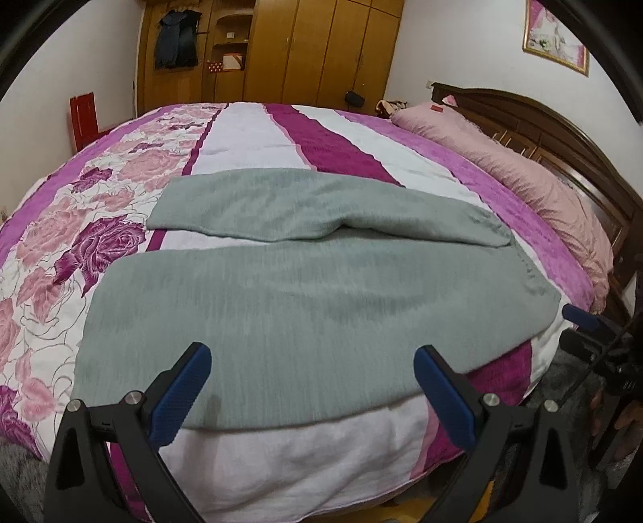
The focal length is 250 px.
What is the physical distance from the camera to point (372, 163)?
1.664 feet

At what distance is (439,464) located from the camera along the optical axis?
0.125 meters

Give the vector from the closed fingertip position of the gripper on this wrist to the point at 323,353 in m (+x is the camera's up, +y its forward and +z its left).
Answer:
(-0.017, 0.030, -0.009)

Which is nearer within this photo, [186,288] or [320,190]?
[186,288]

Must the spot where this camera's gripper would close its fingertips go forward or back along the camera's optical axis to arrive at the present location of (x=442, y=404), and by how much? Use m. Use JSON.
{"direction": "back", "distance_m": 0.052}

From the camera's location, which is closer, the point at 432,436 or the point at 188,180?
the point at 432,436

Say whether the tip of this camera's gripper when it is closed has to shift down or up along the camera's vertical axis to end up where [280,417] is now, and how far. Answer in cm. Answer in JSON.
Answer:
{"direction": "down", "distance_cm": 4.8}

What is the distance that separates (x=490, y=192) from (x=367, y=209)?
65.3 cm

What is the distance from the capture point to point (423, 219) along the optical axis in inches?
11.77

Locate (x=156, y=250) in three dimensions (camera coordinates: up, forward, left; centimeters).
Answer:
(2.4, 20.1, 14.6)

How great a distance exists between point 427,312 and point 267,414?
156 millimetres

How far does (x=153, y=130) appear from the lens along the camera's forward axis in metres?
0.525

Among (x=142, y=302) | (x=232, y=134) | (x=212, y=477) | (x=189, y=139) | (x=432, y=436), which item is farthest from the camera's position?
(x=232, y=134)

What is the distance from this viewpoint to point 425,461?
4.96 inches

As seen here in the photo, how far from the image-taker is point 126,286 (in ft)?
0.531

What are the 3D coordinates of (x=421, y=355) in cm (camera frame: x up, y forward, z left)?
(-3.8, 10.4, -5.2)

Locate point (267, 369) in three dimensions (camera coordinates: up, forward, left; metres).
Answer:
(-0.059, 0.146, 0.027)

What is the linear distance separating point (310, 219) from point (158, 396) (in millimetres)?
240

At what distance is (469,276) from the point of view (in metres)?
0.250

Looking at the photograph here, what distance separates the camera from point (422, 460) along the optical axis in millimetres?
126

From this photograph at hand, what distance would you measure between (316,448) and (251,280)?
134mm

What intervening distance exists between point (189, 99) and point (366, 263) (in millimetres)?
3376

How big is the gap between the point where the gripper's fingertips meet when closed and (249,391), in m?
0.050

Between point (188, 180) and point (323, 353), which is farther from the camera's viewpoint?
point (188, 180)

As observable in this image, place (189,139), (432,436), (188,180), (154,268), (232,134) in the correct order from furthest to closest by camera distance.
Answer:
1. (232,134)
2. (189,139)
3. (188,180)
4. (154,268)
5. (432,436)

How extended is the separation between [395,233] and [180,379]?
0.263m

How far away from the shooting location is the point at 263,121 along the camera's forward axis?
681 millimetres
